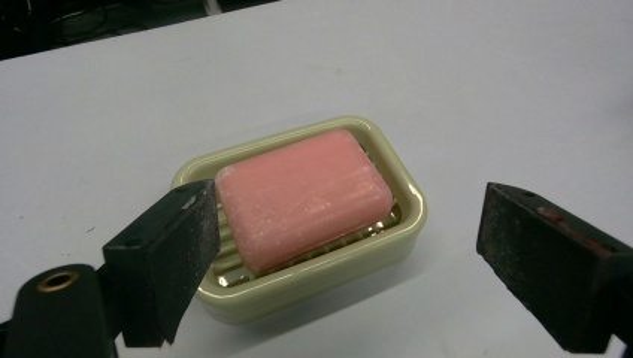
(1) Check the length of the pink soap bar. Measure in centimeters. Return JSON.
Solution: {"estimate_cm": 7}
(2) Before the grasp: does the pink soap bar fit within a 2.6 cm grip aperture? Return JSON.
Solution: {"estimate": false}
